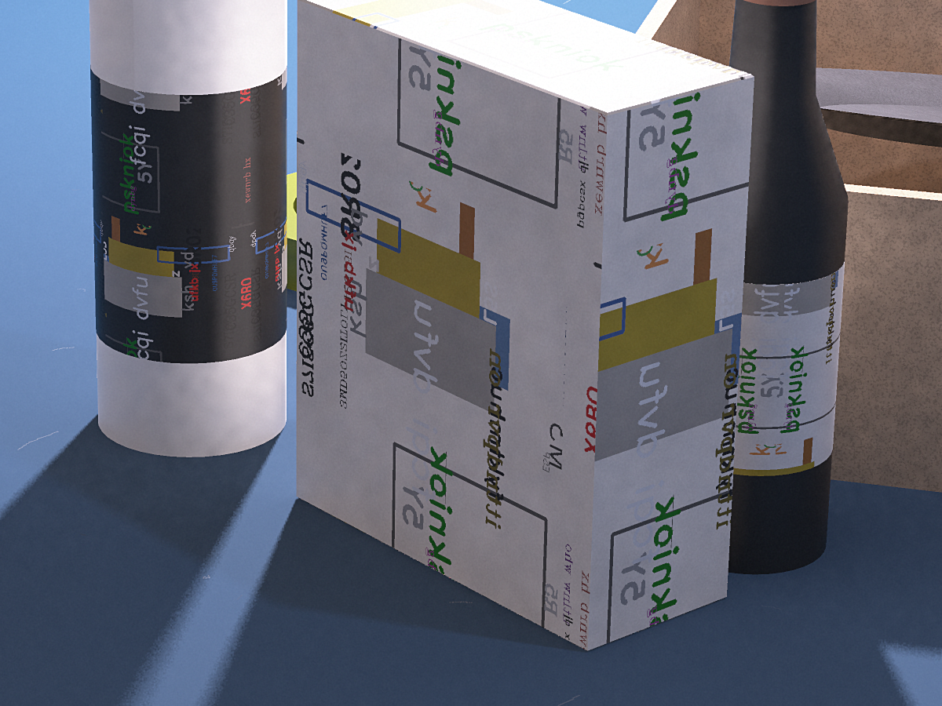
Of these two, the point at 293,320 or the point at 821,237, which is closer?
the point at 821,237

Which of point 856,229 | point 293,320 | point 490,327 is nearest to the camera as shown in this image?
point 490,327

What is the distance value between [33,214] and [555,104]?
20.16 inches

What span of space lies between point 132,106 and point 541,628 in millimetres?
259

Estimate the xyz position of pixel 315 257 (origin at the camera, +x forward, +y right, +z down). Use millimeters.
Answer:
(1322, -58, -35)

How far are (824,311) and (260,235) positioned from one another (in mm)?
232

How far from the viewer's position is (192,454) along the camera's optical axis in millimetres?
1402

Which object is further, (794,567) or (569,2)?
(569,2)

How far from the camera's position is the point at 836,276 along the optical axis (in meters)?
1.285

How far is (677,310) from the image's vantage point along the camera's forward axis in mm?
1230

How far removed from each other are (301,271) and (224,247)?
0.053m

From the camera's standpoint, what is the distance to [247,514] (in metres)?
1.354

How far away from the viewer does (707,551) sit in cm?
128.0

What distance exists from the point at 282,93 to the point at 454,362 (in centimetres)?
16.1

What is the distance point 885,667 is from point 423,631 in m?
0.164

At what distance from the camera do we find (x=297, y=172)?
51.87 inches

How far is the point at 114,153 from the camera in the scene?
1.365 metres

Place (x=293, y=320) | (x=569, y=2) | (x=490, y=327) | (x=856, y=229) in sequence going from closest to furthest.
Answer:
(x=490, y=327)
(x=856, y=229)
(x=293, y=320)
(x=569, y=2)

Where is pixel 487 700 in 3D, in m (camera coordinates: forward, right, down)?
(1.220, 0.006, 0.119)

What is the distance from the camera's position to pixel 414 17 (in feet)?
4.175

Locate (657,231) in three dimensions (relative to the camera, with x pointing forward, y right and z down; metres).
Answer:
(1.211, 0.063, -0.042)

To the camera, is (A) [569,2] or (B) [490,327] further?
(A) [569,2]

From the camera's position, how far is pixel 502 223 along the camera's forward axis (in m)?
1.233
